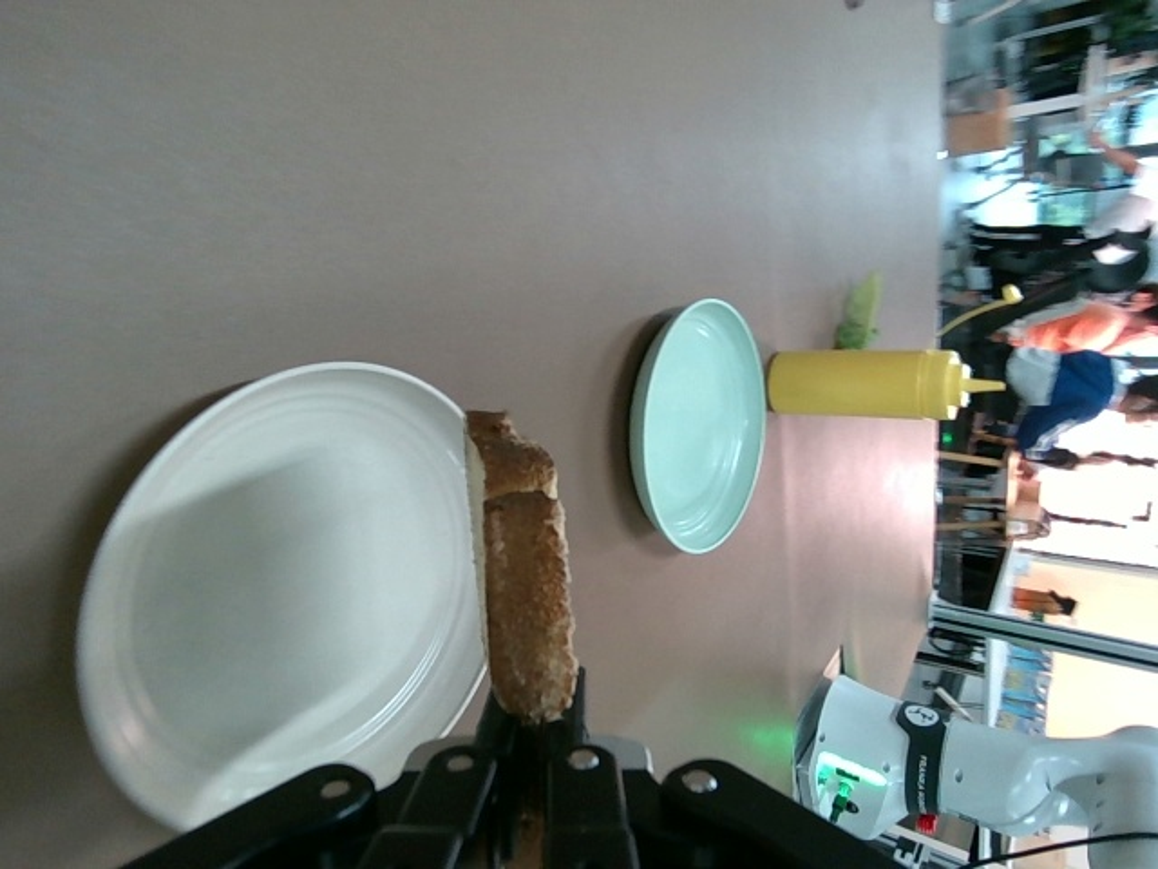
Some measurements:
How wide do my fingers need to spread to hold the slice at (525,587)? [cm] Format: JSON -> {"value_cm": 1.7}
Please tell me the depth of the slice at (525,587) as seen from the camera. [cm] Format: JSON -> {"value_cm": 13.7}
What depth does the camera see the beige plate at (274,598) at? [cm] Format: JSON -> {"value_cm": 28.2}
Measure the slice at (525,587) to the beige plate at (274,598), straight line. [cm] Format: JSON -> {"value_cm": 18.8}
